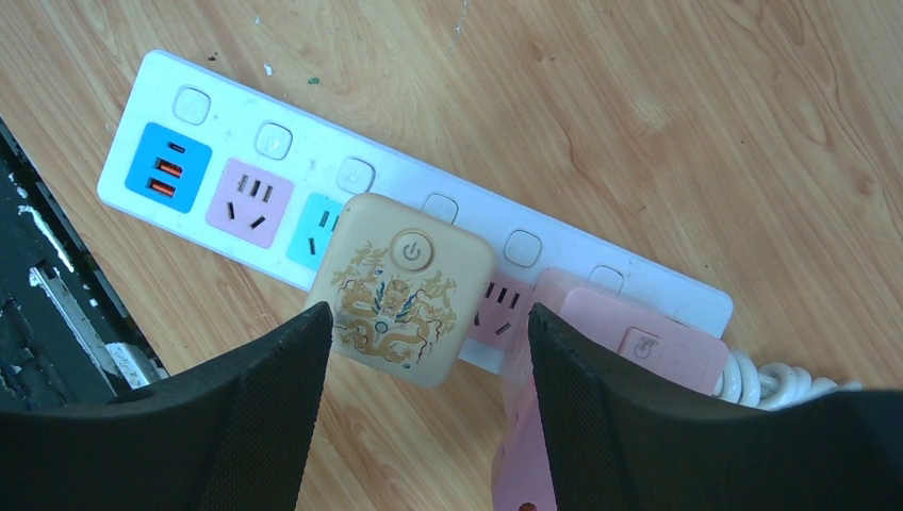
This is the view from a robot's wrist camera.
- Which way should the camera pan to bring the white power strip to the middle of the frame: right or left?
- left
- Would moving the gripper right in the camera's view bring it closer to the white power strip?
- no
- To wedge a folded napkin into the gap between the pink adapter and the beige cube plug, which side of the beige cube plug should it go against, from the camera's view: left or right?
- right
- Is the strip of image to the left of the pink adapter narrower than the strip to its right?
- no
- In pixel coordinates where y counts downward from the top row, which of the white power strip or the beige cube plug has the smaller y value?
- the white power strip
